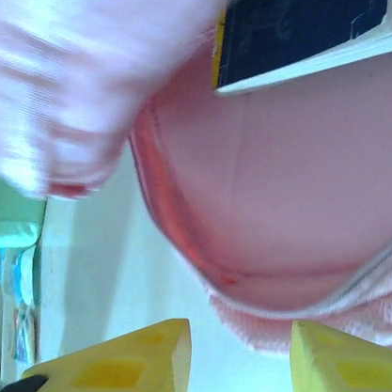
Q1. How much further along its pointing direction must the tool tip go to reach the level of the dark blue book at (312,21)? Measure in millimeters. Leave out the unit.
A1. 147

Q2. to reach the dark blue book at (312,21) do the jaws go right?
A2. yes

